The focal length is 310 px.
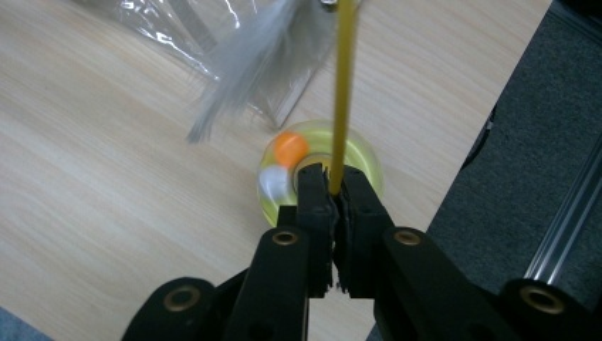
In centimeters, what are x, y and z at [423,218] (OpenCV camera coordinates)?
(10.4, 4.1, 26.1)

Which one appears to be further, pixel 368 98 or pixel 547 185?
pixel 547 185

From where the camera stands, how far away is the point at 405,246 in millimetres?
68

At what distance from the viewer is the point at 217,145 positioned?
258 millimetres

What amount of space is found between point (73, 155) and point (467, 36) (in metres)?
0.361

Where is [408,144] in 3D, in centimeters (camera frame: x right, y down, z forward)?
(9.4, -2.3, 26.8)

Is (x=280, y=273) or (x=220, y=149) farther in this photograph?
(x=220, y=149)

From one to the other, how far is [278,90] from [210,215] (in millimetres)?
119

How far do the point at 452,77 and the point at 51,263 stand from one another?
370 mm

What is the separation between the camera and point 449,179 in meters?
0.266

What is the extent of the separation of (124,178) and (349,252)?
9.15 inches

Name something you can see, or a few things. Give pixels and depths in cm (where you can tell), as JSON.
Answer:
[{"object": "thin yellow stick", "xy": [344, 91]}, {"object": "orange ball", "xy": [291, 148]}, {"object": "grey feather", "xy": [242, 67], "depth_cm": 26.2}, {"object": "white ball", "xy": [273, 179]}]

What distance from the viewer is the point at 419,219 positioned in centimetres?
26.0

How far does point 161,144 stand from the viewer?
0.256m

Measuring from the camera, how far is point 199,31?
0.881ft

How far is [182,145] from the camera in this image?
257mm

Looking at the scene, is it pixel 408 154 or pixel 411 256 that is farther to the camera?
pixel 408 154

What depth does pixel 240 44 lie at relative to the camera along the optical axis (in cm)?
26.6
